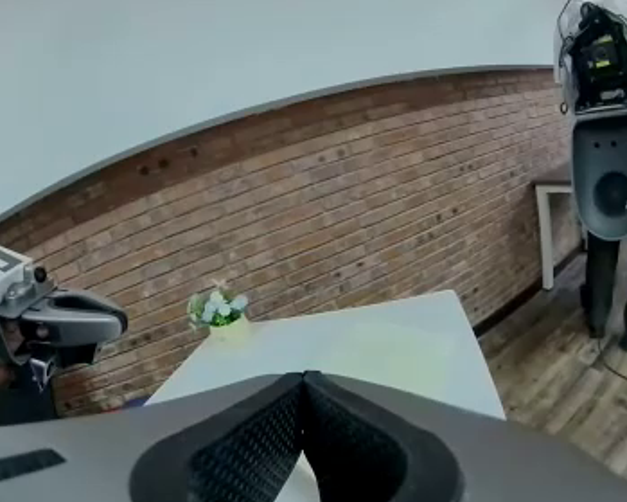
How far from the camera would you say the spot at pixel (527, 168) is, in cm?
Along the camera's viewing axis, the spot at pixel (527, 168) is 139.3 cm out.
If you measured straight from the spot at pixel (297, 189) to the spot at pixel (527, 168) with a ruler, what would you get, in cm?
Measured in 3D, the distance from the spot at pixel (297, 189) to the spot at pixel (527, 168) is 144.6 cm.
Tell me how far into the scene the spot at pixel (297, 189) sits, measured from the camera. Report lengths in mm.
In camera coordinates, the spot at pixel (297, 189) has a depth of 1037 mm.
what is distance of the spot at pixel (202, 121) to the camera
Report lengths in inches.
The spot at pixel (202, 121) has a depth from the camera of 30.6 in.
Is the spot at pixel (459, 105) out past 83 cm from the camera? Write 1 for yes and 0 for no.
1
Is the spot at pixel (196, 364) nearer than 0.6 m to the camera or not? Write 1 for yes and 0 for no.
0
